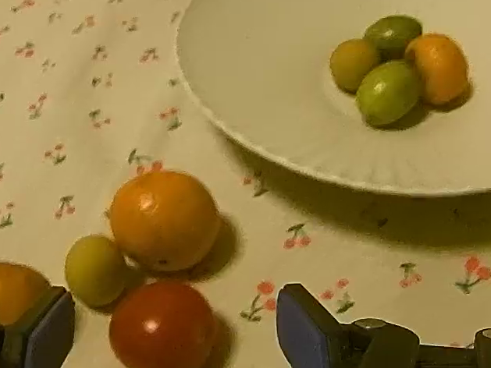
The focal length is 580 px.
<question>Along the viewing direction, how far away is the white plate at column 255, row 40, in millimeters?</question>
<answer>297 mm</answer>
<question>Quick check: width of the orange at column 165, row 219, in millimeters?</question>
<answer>40 mm</answer>
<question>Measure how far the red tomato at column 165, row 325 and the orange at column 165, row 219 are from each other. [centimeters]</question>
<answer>4.2 cm</answer>
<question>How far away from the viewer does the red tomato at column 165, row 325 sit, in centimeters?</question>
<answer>18.4 cm</answer>
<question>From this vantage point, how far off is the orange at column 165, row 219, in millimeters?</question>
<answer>211 mm</answer>
